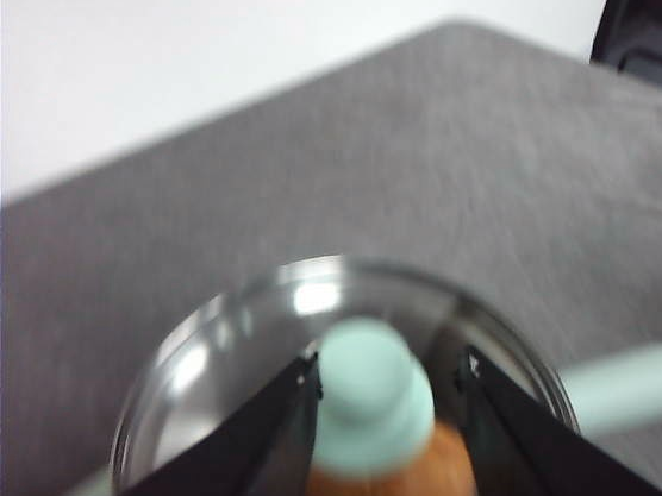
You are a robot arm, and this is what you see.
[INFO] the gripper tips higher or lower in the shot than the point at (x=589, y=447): higher
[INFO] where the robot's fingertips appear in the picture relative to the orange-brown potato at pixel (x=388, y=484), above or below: above
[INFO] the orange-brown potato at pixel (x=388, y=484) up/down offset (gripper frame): 6.5cm down
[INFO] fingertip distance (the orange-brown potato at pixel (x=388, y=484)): 7.2cm
